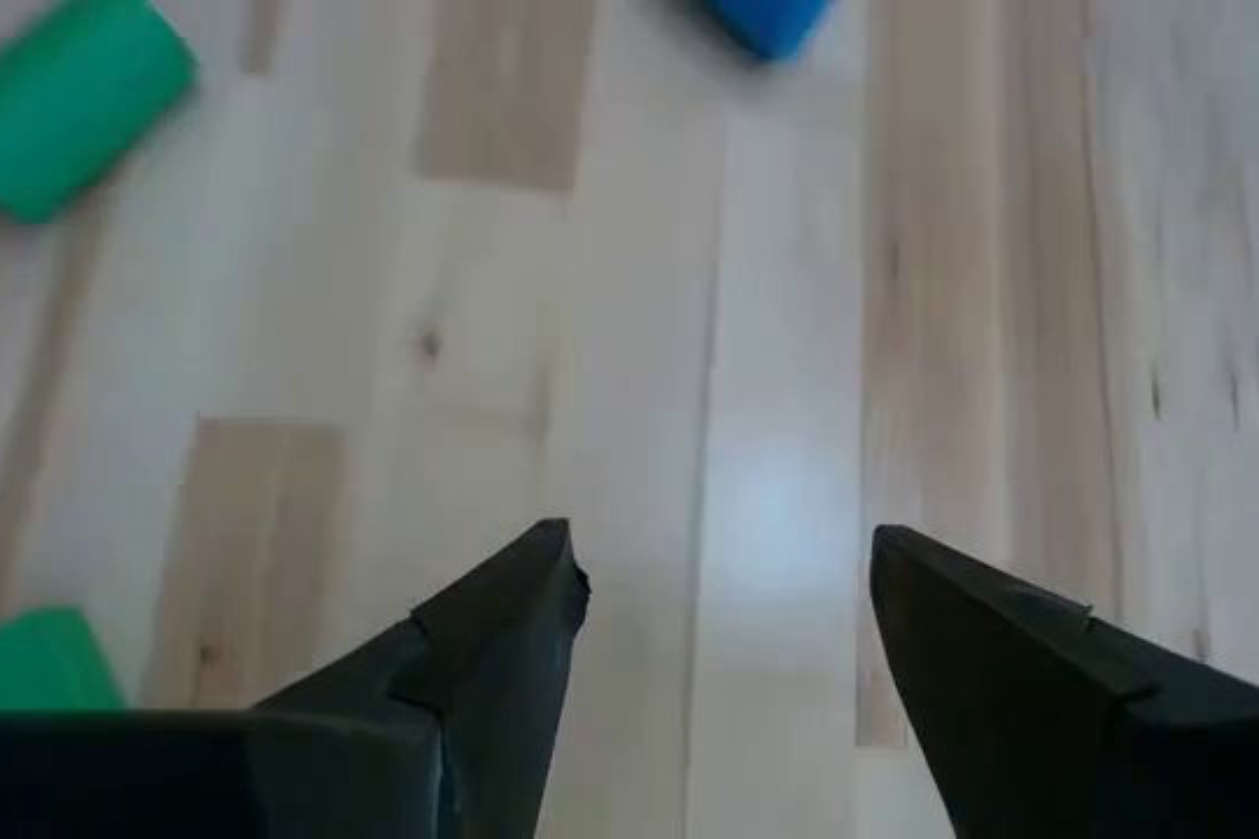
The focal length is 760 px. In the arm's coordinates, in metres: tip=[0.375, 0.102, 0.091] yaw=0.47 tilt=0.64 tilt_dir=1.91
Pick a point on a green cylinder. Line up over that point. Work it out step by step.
Green cylinder: pixel (38, 117)
Where the gripper would land: (662, 591)
Offset right in the picture ≈ -0.154 m
Offset up in the picture ≈ 0.109 m
Picture right, in the arm's axes = (cos(yaw), sin(yaw)) = (cos(0.47), sin(0.47)) = (0.892, 0.453)
Picture up, in the arm's axes = (-sin(yaw), cos(yaw)) = (-0.453, 0.892)
Move = offset right × picture right + offset up × picture up = -0.154 × (0.892, 0.453) + 0.109 × (-0.453, 0.892) = (-0.187, 0.027) m
Goal = tip + move = (0.375, 0.102) + (-0.187, 0.027) = (0.188, 0.129) m
Length of the move = √((-0.187)² + 0.027²) = 0.189 m
Already lined up (within 0.02 m)? 0.189 ≥ 0.02, so no
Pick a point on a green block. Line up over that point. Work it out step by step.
Green block: pixel (33, 667)
Where the gripper would land: (662, 591)
Offset right in the picture ≈ -0.141 m
Offset up in the picture ≈ -0.018 m
Picture right, in the arm's axes = (cos(yaw), sin(yaw)) = (cos(0.47), sin(0.47)) = (0.892, 0.453)
Picture up, in the arm's axes = (-sin(yaw), cos(yaw)) = (-0.453, 0.892)
Move = offset right × picture right + offset up × picture up = -0.141 × (0.892, 0.453) + (-0.018) × (-0.453, 0.892) = (-0.118, -0.080) m
Goal = tip + move = (0.375, 0.102) + (-0.118, -0.080) = (0.257, 0.022) m
Length of the move = √((-0.118)² + (-0.080)²) = 0.143 m
Already lined up (within 0.02 m)? 0.143 ≥ 0.02, so no
